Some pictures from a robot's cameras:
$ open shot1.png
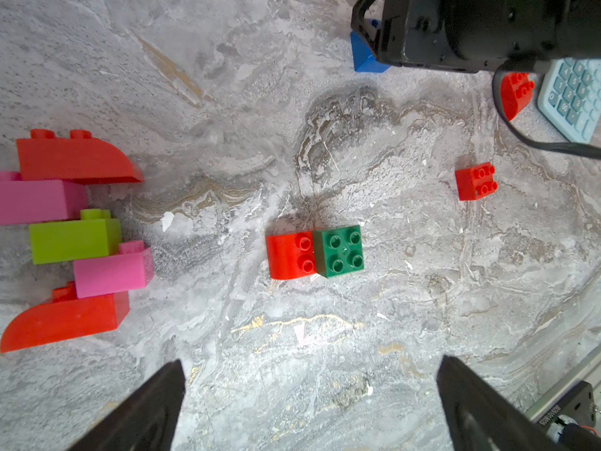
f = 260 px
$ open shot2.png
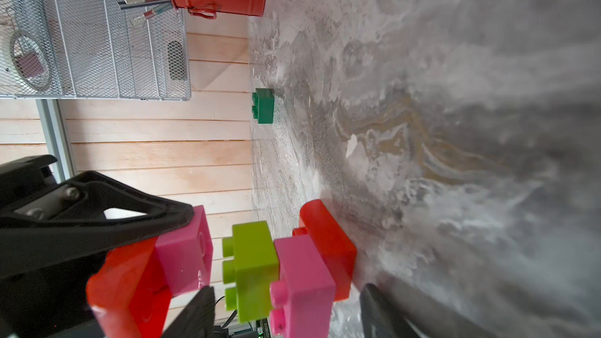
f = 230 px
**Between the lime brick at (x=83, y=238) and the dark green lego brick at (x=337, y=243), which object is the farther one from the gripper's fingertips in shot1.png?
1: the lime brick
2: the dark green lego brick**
1: the lime brick

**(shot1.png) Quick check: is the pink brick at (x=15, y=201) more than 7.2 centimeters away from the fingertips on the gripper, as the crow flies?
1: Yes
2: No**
1: Yes

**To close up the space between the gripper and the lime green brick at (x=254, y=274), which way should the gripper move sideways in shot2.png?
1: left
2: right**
1: left

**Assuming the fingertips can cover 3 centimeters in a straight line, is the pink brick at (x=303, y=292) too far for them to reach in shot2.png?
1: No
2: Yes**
1: No

